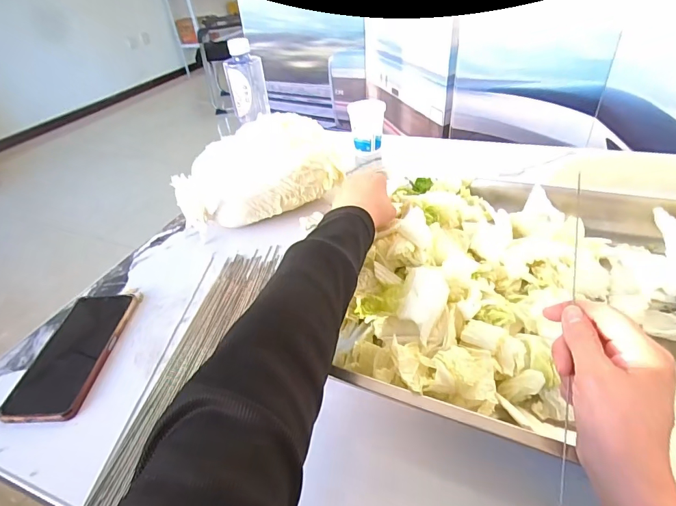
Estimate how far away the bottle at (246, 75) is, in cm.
67.8
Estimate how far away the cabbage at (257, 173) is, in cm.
62.6
